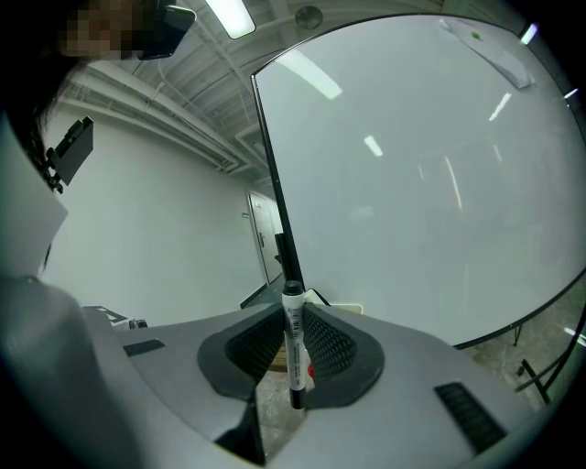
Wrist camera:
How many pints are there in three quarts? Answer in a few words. Six pints
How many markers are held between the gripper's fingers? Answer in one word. One
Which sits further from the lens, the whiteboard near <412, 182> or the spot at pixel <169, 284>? spot at pixel <169, 284>
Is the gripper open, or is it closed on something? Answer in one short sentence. The gripper is closed on a marker.
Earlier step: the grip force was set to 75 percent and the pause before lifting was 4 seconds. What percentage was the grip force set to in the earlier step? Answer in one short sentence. The grip force was set to 75 percent.
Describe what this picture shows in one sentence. A gripper holds a white marker with dark ends upright in front of a large whiteboard in a room with pale walls and exposed ceiling pipes.
